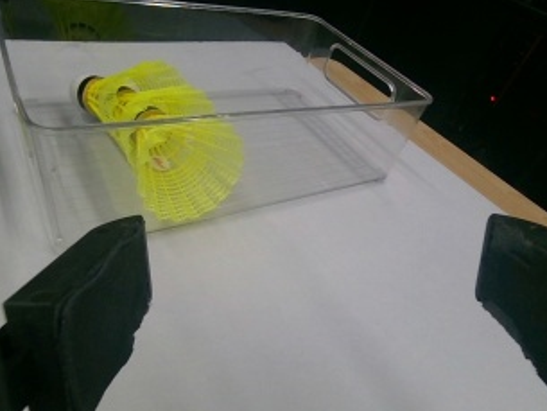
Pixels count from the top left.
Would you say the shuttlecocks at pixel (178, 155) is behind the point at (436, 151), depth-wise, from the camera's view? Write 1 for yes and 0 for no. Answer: 0
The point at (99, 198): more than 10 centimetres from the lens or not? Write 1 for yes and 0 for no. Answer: 1
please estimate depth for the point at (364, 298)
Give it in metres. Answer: 0.231 metres
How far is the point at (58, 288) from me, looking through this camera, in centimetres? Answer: 6.1 centimetres
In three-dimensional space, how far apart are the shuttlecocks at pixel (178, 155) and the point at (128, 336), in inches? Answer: 5.0 inches
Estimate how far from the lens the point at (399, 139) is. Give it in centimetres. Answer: 29.2 centimetres
